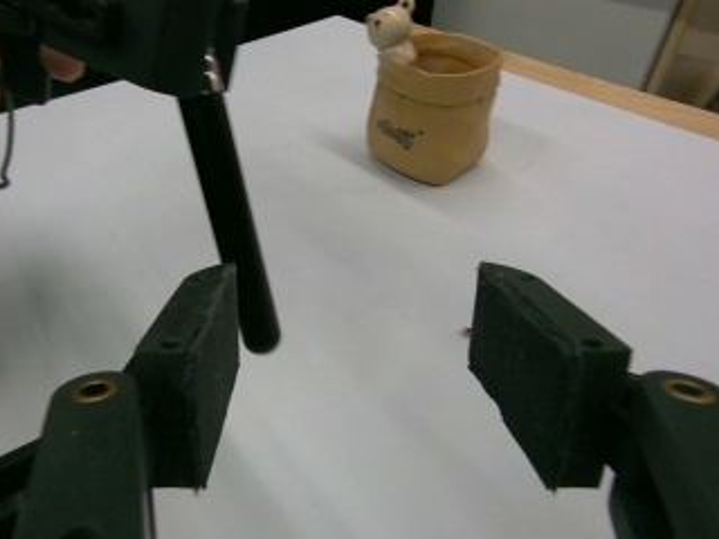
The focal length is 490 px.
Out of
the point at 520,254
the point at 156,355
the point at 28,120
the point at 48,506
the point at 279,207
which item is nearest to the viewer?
the point at 48,506

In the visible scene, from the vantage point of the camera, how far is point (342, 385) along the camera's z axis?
0.732ft

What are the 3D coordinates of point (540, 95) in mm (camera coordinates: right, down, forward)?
(158, -154, 445)

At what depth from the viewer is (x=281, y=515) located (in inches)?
7.10

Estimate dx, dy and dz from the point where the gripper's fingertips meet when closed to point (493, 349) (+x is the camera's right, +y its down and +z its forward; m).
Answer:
(0.027, 0.009, -0.017)

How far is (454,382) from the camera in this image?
0.226 m

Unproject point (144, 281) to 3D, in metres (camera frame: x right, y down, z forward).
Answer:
(-0.123, 0.007, 0.269)

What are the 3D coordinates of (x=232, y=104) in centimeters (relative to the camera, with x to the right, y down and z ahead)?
(-11.7, -15.2, 43.8)

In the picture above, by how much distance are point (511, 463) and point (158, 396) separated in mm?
168

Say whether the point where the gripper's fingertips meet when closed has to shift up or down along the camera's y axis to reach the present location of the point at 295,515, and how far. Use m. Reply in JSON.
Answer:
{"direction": "down", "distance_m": 0.086}

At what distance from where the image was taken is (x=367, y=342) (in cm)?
24.1

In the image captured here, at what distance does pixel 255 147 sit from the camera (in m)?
0.381

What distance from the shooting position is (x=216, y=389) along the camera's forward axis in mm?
82

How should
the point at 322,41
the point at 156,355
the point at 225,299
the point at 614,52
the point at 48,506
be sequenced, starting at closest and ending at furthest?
the point at 48,506, the point at 156,355, the point at 225,299, the point at 322,41, the point at 614,52

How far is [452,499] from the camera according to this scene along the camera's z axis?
18.7cm

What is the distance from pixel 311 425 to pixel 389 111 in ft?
0.688

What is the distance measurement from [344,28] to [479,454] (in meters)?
0.541

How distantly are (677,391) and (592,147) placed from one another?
35.1 cm

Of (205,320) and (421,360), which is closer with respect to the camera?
(205,320)

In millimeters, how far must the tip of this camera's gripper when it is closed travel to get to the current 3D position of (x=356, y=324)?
138

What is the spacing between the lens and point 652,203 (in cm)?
32.7

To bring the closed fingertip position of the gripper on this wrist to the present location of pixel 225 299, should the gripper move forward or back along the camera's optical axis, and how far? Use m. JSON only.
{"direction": "back", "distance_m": 0.023}

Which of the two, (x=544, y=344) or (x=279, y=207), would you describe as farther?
(x=279, y=207)

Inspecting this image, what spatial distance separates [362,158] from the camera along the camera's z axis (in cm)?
36.7

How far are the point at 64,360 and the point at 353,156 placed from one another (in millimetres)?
240

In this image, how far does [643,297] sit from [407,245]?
0.125 metres
